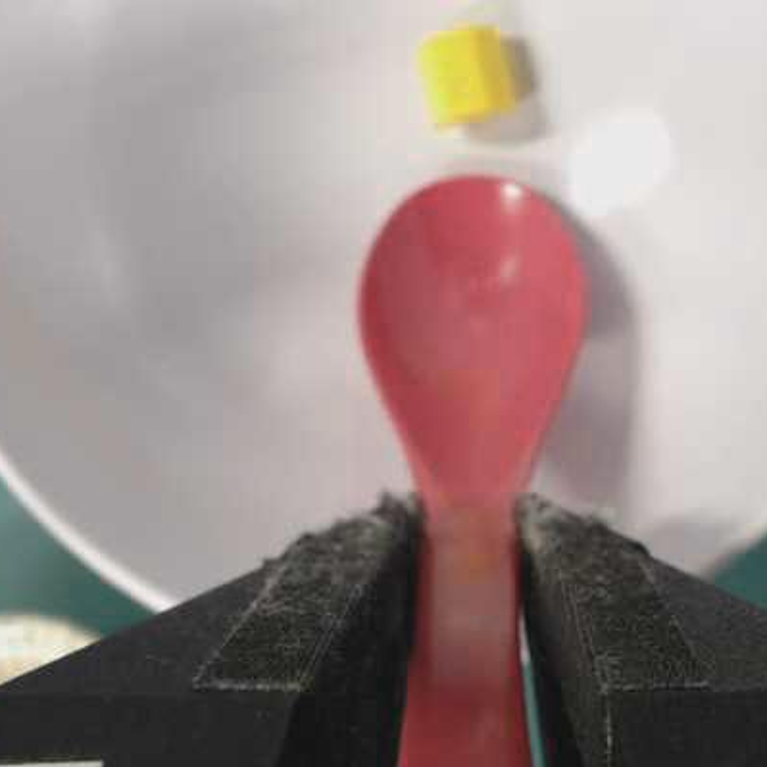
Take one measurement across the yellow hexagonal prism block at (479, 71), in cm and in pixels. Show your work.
True size: about 1.6 cm
Edges: (425, 85), (511, 63)
Apparent size = sqrt((511 - 425)^2 + (85 - 63)^2) = 89 px
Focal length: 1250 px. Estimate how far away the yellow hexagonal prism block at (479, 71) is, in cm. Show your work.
Depth = focal length * true size / apparent size = 1250 * 1.6 / 89 = 22.5 cm
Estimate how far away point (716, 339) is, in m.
0.203
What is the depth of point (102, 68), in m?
0.208
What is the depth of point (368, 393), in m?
0.225
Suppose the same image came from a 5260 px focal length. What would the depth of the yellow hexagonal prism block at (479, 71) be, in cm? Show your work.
Depth = focal length * true size / apparent size = 5260 * 1.6 / 89 = 94.6 cm
